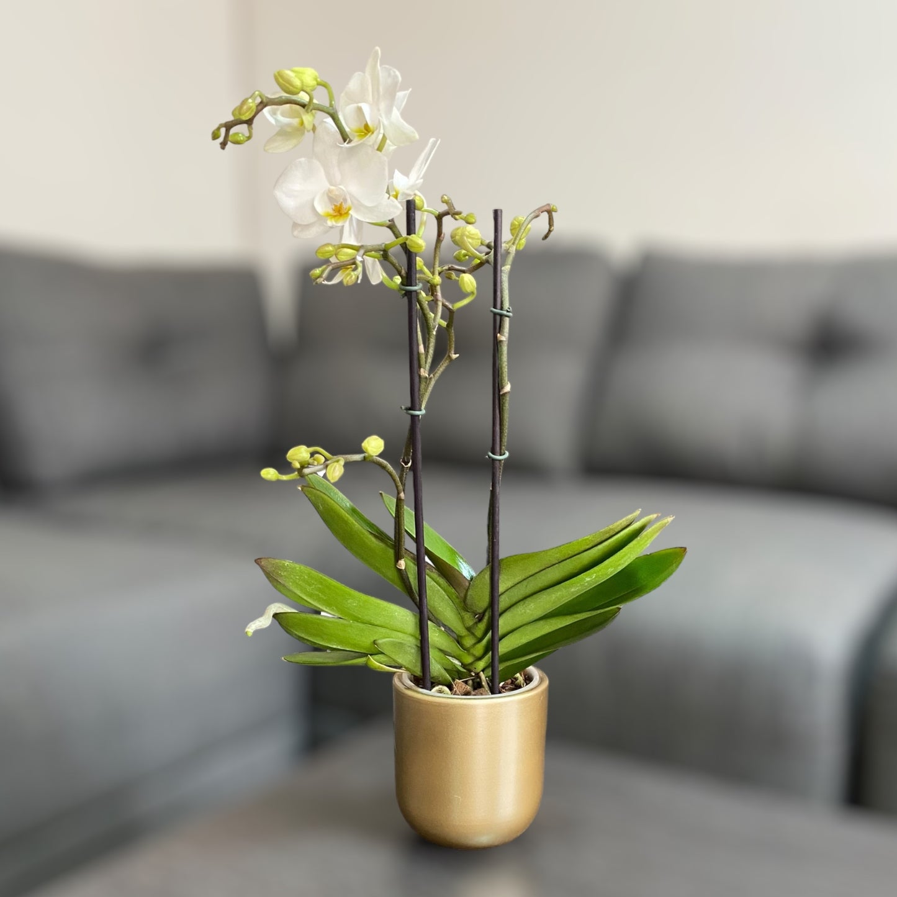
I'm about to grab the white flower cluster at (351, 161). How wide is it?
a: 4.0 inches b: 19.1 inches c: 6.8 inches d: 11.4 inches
a: 4.0 inches
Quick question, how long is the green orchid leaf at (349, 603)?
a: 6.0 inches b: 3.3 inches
a: 6.0 inches
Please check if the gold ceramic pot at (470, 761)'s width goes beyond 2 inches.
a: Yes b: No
a: Yes
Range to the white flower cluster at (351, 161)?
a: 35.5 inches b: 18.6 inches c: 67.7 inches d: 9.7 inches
a: 35.5 inches
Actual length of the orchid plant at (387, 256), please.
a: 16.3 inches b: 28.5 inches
a: 16.3 inches
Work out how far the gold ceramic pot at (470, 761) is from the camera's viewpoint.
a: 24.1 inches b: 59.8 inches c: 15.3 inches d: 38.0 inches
d: 38.0 inches
